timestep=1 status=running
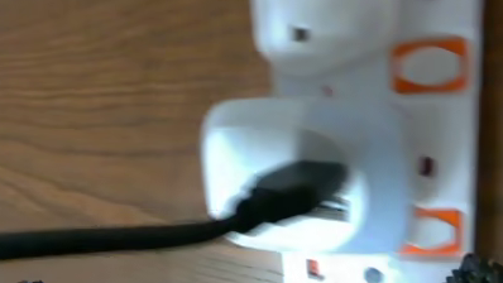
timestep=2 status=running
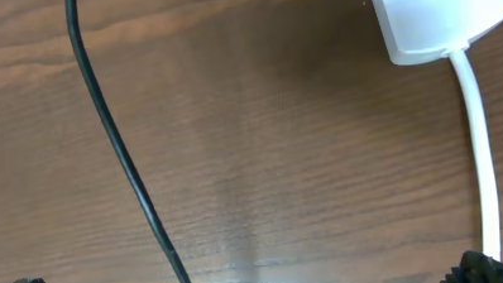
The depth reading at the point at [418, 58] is 0.235 metres.
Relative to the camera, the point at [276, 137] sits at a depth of 0.256 metres.
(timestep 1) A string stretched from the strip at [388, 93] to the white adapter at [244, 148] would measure 0.049 metres.
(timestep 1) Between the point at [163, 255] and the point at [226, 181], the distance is 0.125 metres.
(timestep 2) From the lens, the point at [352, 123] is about 0.249 metres away.
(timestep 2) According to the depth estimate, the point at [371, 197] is 0.243 metres from the camera.
